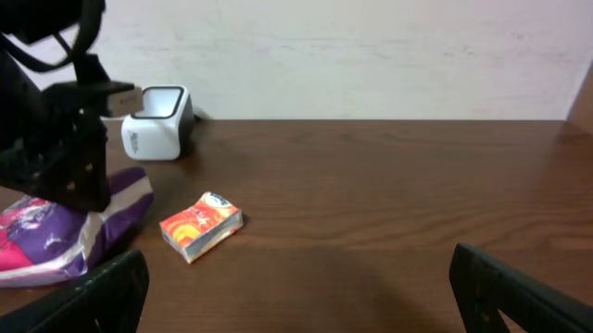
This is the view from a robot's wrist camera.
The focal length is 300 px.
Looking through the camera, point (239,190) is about 40.0 centimetres away.
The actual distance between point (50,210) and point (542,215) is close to 51.4 centimetres.
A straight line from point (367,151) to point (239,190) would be 21.8 centimetres long.
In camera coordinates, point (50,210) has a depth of 25.8 centimetres.
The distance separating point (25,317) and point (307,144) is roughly 45.9 centimetres.
